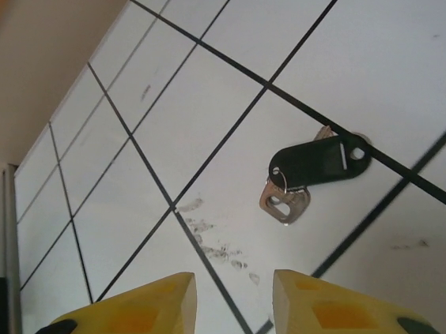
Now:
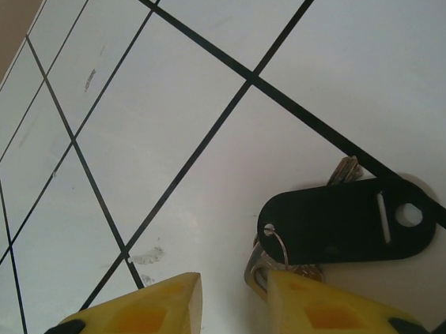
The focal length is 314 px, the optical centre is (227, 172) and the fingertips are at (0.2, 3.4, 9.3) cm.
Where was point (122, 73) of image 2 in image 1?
[172, 86]
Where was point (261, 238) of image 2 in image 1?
[271, 177]
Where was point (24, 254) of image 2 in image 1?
[85, 222]
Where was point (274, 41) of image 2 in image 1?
[283, 61]
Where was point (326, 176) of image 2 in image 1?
[311, 137]
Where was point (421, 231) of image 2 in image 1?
[362, 161]
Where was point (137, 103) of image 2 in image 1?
[184, 106]
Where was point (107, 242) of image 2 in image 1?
[157, 203]
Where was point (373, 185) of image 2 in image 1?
[337, 139]
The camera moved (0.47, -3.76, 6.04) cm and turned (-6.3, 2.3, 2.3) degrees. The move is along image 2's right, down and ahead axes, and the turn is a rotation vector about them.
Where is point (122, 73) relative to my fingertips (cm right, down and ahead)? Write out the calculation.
Same point in image 1: (172, 86)
Lens distortion: small
Corrected for the turn = (172, 86) rotated by (6.3, -2.3, -2.3) degrees = (152, 49)
Shift in x = 152 − 122 = 30 px
Pixels from centre = 152 − 227 = -75 px
Depth = (focal length × move right − pixels from centre × move ahead) ÷ shift = (314 × 0.47 − (-75) × 6.04) ÷ 30 = (147.58 − (-453)) ÷ 30 = 600.58 ÷ 30 = 20.0 cm
Right of the camera = (x − centre x) × depth ÷ focal length = (122 − 227) × 20.0 ÷ 314 = -6.7 cm
Down from the camera = (y − centre y) × depth ÷ focal length = (73 − 172) × 20.0 ÷ 314 = -6.3 cm
Offset = (right, down, depth) − fingertips = (-6.7, -6.3, 20.0) − (0.2, 3.4, 9.3) = (-6.9, -9.7, 10.7) cm
Between the fingers? no
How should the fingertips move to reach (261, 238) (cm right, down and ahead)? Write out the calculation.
Same point in image 1: (271, 177)
Lens distortion: small
Corrected for the turn = (271, 177) rotated by (6.3, -2.3, -2.3) degrees = (258, 141)
Shift in y = 141 − 238 = -97 px
Pixels from centre = 141 − 172 = -31 px
Depth = (focal length × move down − pixels from centre × move ahead) ÷ shift = (314 × (-3.76) − (-31) × 6.04) ÷ (-97) = (-1180.64 − (-187.24)) ÷ (-97) = -993.4 ÷ (-97) = 10.2 cm
Right of the camera = (x − centre x) × depth ÷ focal length = (261 − 227) × 10.2 ÷ 314 = 1.1 cm
Down from the camera = (y − centre y) × depth ÷ focal length = (238 − 172) × 10.2 ÷ 314 = 2.1 cm
Offset = (right, down, depth) − fingertips = (1.1, 2.1, 10.2) − (0.2, 3.4, 9.3) = (0.9, -1.3, 0.9) cm
Between the fingers? maybe
